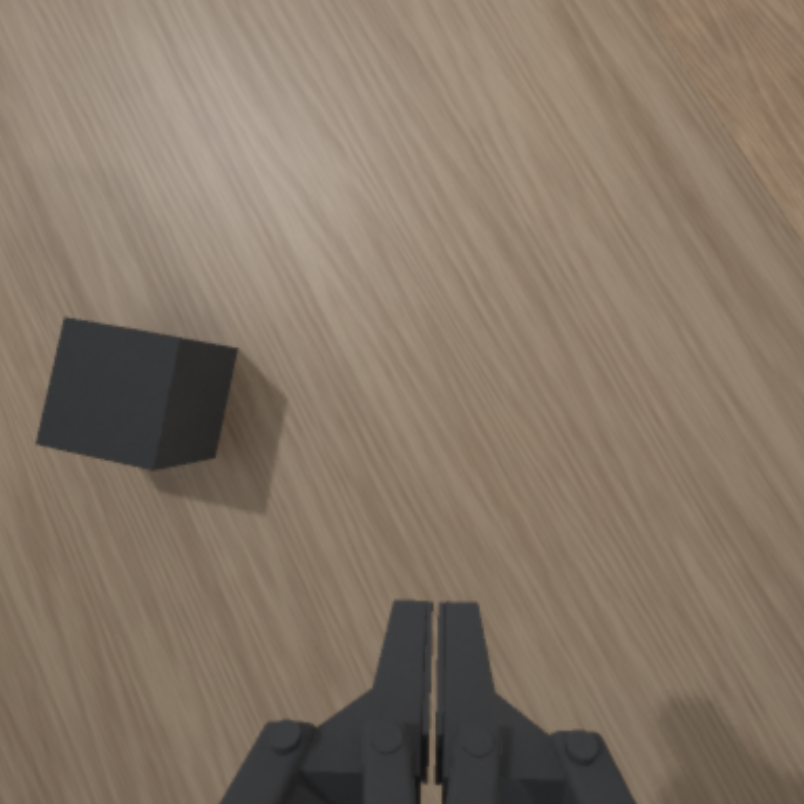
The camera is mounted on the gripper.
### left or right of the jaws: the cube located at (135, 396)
left

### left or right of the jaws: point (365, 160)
left

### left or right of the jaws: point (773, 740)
right

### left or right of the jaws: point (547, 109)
right

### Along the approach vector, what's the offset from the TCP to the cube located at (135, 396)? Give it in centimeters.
10.8 centimeters

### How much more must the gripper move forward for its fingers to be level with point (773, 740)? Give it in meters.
0.068 meters

